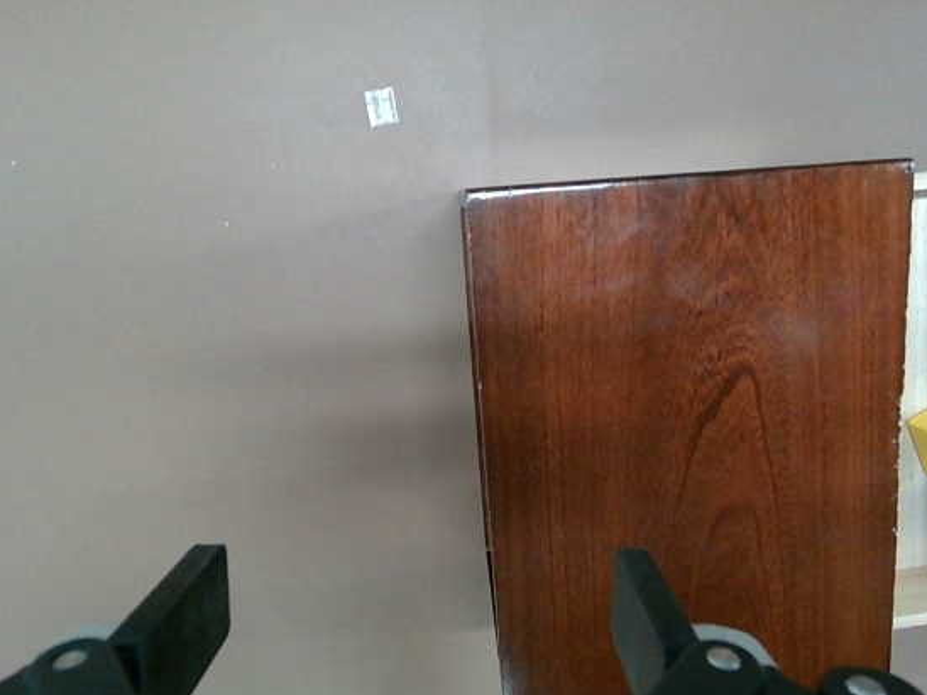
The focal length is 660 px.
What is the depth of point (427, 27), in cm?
53.7
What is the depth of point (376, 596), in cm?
62.3
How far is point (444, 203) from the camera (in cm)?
56.3
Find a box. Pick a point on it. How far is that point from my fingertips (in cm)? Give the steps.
Where the fingertips would meet: at (422, 562), depth ≈ 16.4 cm
Box: at (687, 408), depth ≈ 38.7 cm
Forward = object depth - fingertip depth = 38.7 - 16.4 = 22.3 cm
Right of the fingertips ≈ 14.3 cm
Down from the fingertips ≈ -0.7 cm
Total distance = sqrt(forward^2 + right^2 + down^2) = sqrt(22.3^2 + 14.3^2 + (-0.7)^2) = 26.5 cm
